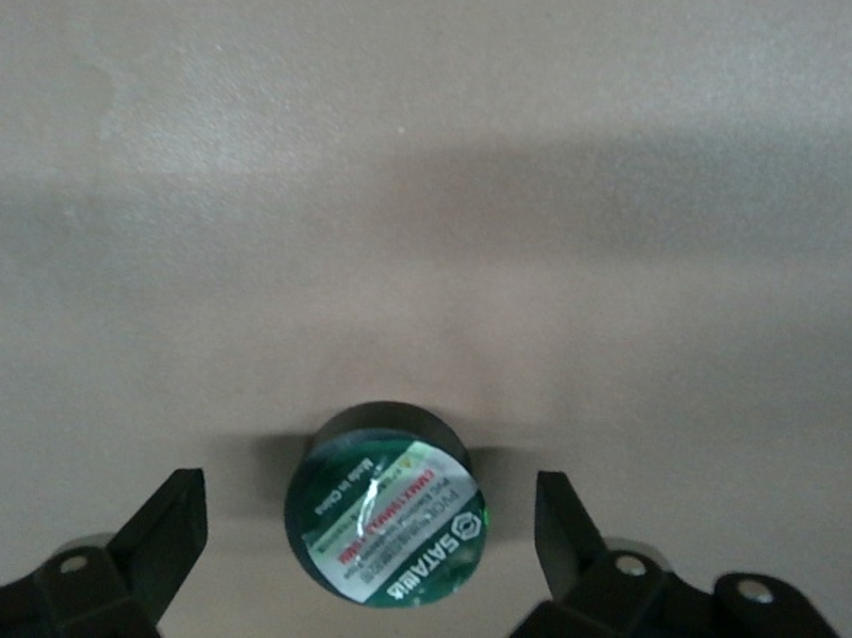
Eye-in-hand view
- Find: distance between gripper tips and the green label at pixel (x=390, y=525).
- 0.8 inches
